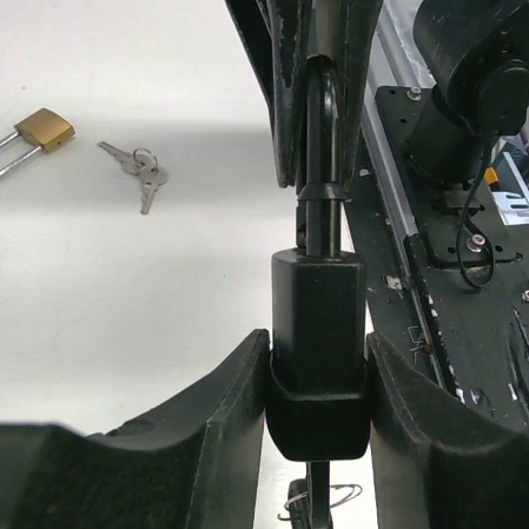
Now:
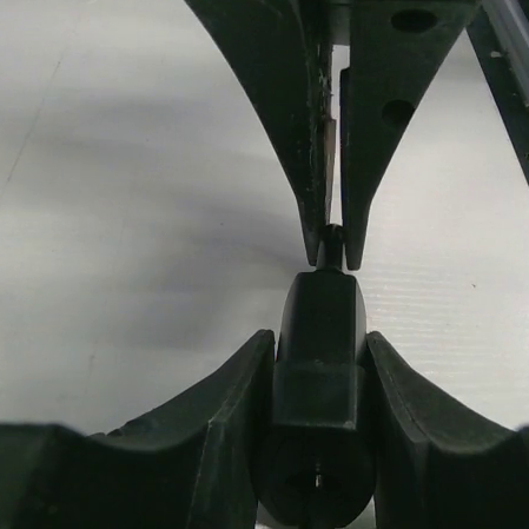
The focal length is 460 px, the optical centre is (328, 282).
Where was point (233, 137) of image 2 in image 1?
[131, 320]
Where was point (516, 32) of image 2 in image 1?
[378, 154]
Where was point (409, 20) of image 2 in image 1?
moved
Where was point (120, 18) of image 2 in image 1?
[29, 207]
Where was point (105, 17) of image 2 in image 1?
[16, 208]
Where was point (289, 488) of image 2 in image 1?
moved
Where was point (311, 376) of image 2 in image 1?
moved
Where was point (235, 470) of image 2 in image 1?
on the gripper
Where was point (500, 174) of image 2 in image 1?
hidden
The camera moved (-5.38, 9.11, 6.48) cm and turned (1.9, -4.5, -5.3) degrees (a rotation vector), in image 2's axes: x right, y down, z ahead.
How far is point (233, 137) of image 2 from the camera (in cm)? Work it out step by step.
Match in image 1: (131, 320)
Lens distortion: small
Corrected for the turn = (131, 320) rotated by (-1.9, 4.5, 5.3) degrees = (169, 318)
Parallax in y = 318 - 137 = 181 px
Pixels from centre = 318 - 282 = 36 px
Depth = (focal length * move down - pixels from centre * move ahead) / parallax = (460 * 9.11 - 36 * 6.48) / 181 = (4190.6 - 233.28) / 181 = 3957.32 / 181 = 21.9 cm
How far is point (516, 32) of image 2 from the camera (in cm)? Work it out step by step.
Match in image 1: (378, 154)
Lens distortion: small
Corrected for the turn = (378, 154) rotated by (-1.9, 4.5, 5.3) degrees = (425, 176)
Parallax in y = 176 - 32 = 144 px
Pixels from centre = 176 - 282 = -106 px
Depth = (focal length * move down - pixels from centre * move ahead) / parallax = (460 * 9.11 - (-106) * 6.48) / 144 = (4190.6 - (-686.88)) / 144 = 4877.48 / 144 = 33.9 cm
